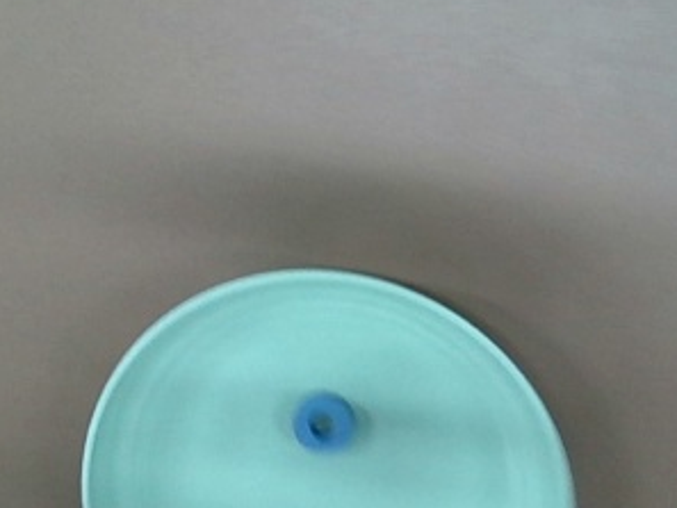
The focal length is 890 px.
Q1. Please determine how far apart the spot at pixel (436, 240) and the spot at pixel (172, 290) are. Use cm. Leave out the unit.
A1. 11.1

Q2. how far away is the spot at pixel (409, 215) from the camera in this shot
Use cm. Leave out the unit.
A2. 35.1

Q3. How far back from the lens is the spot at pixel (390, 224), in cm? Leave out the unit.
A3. 35.3

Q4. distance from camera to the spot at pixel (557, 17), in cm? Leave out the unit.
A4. 33.2

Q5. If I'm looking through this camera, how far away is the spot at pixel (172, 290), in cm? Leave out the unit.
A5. 36.8

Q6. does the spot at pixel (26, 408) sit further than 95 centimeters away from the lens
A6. No

